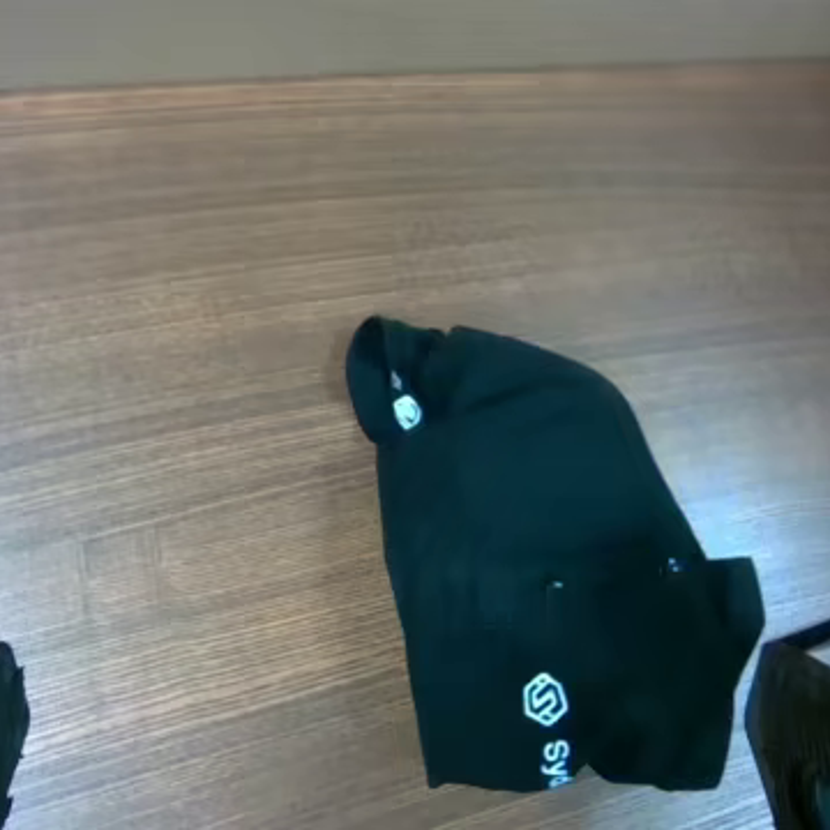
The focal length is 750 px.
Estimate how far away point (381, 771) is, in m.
0.381
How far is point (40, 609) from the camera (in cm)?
37.1
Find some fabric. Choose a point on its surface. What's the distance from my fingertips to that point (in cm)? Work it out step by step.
Where the fingertips would meet: pixel (385, 681), depth ≈ 9.5 cm
Fabric: pixel (584, 630), depth ≈ 36.5 cm
Ahead = object depth - fingertip depth = 36.5 - 9.5 = 27.0 cm
Right of the fingertips ≈ 9.4 cm
Down from the fingertips ≈ 7.1 cm
Distance = √(ahead² + right² + down²) = √(27.0² + 9.4² + 7.1²) = 29.5 cm
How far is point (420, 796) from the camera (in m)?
0.382
